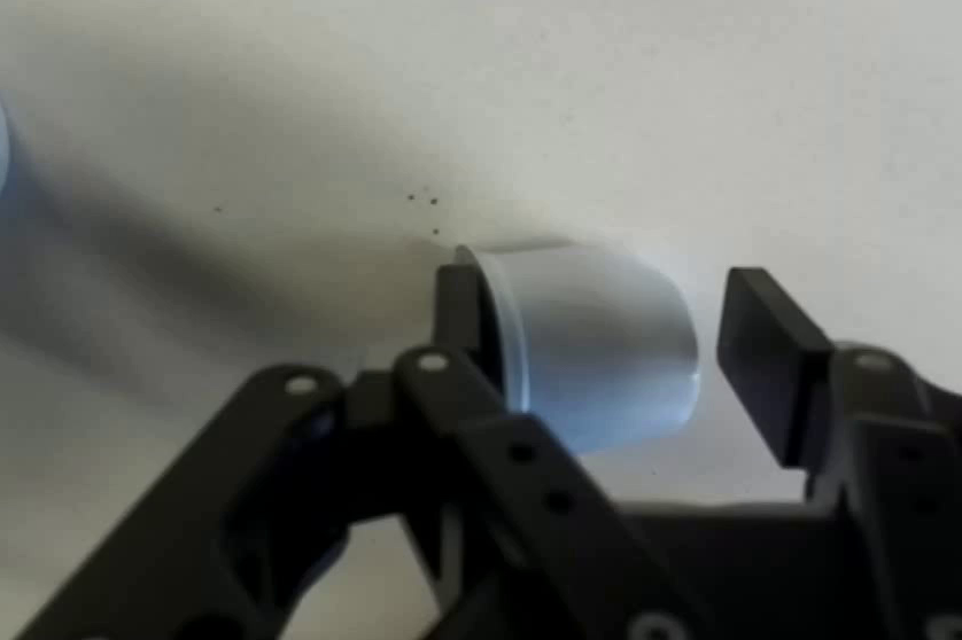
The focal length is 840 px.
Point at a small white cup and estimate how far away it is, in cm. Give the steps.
Location: (606, 337)
Opposite edges: (574, 244), (617, 446)
Size in pixels = √((617 - 574)² + (446 - 244)²) = 207 px
Real size ≈ 4.3 cm
Depth = focal length × real size / size in pixels = 840 × 4.3 / 207 = 17.4 cm
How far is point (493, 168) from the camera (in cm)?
18.3
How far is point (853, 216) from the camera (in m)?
0.193
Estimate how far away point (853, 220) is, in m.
0.194
